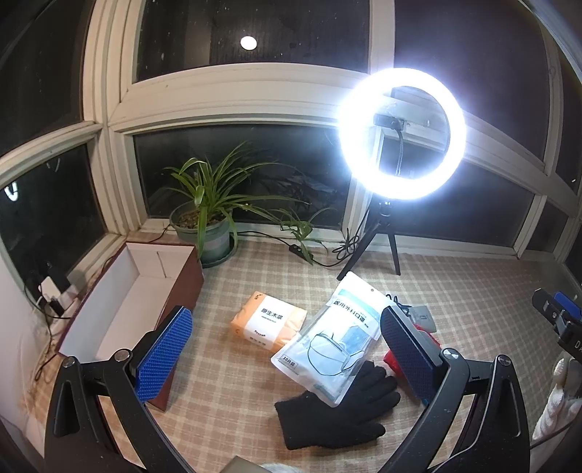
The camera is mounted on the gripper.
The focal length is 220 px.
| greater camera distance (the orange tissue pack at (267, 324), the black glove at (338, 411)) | orange tissue pack |
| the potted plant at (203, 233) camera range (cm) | 38.2 |
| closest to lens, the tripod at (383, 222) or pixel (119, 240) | tripod at (383, 222) |
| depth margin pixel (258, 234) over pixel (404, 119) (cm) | 23.5 |
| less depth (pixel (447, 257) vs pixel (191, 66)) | pixel (191, 66) |
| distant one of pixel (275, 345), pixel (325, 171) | pixel (325, 171) |
